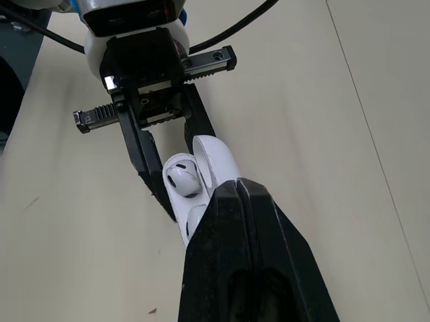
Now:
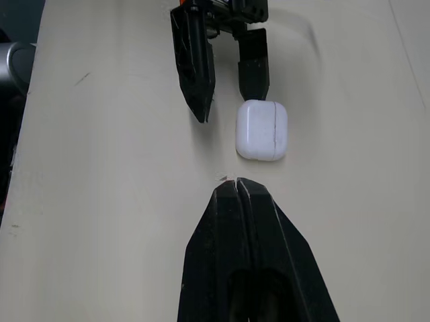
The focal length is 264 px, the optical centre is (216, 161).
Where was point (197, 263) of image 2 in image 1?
on the gripper
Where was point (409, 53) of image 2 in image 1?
[378, 129]
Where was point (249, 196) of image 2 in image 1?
on the gripper
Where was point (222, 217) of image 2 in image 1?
on the gripper
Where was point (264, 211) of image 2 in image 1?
on the gripper
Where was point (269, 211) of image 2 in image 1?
on the gripper
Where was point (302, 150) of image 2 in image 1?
hidden
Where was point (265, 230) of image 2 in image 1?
on the gripper
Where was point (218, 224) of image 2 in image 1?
on the gripper
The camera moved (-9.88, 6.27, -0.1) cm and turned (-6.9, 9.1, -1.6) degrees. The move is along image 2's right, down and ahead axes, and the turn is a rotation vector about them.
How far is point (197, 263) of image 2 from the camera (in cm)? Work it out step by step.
Same point in image 1: it moves with the camera, so can't triangulate
Depth by eye ≈ 6.0 cm
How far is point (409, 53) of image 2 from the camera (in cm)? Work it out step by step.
Same point in image 1: (378, 129)
Lens distortion: small
With the camera's turn undone = (378, 129) rotated by (6.9, -9.1, 1.6) degrees = (329, 104)
Disparity in x = 329 - 409 = -80 px
Pixels from centre = 329 - 216 = 113 px
Depth = (focal length × move right - pixels from centre × move ahead) / disparity = (264 × (-9.88) - 113 × (-0.1)) / (-80) = (-2608.32 - (-11.3)) / (-80) = -2597.02 / (-80) = 32.5 cm
